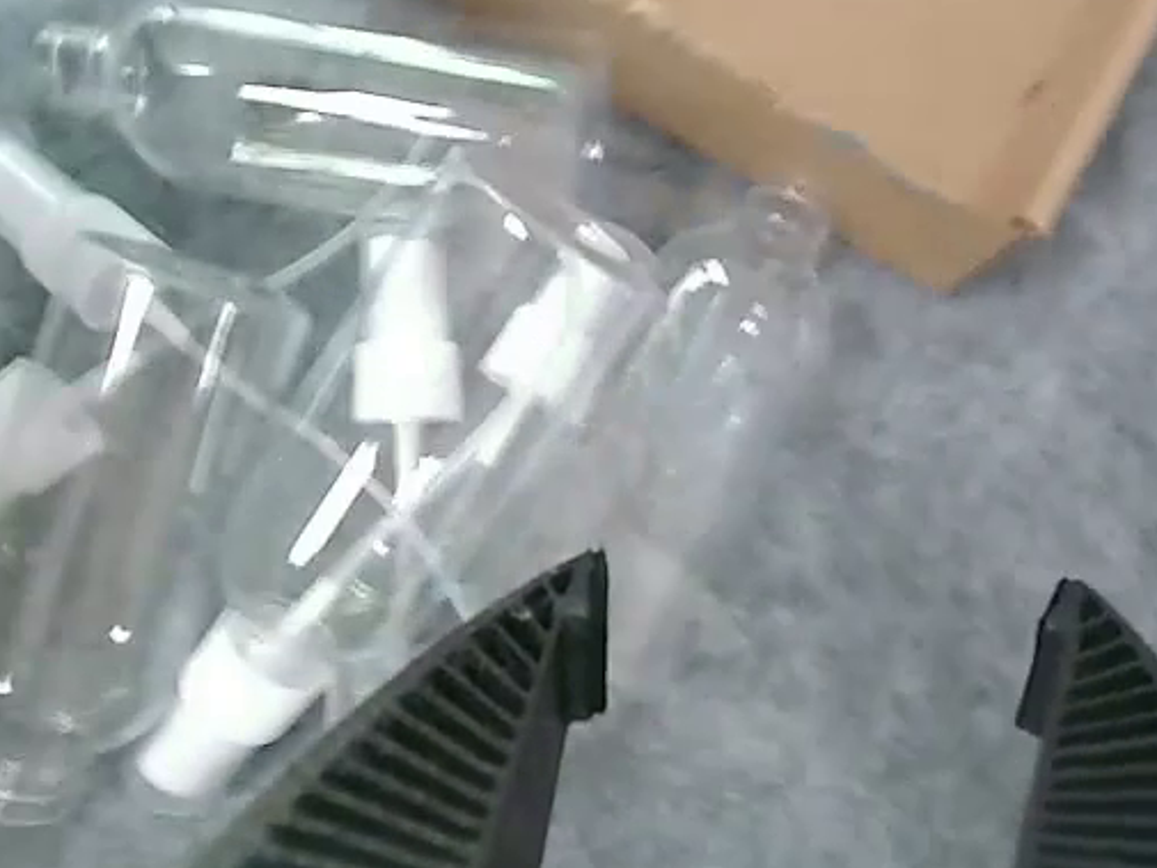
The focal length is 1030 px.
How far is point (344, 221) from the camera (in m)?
0.240
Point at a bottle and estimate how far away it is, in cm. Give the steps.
Position in the image: (250, 97)
Edges: (39, 54), (577, 156)
Span in the image = sqrt((577 - 39)^2 + (156 - 54)^2) = 548 px
Actual span ≈ 12.9 cm
Distance from the camera = focal length * actual span / span in the image = 1030 * 12.9 / 548 = 24.2 cm
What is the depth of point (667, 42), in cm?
20.5
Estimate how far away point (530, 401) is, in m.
0.227
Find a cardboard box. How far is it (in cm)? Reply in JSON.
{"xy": [906, 44], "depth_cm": 26.2}
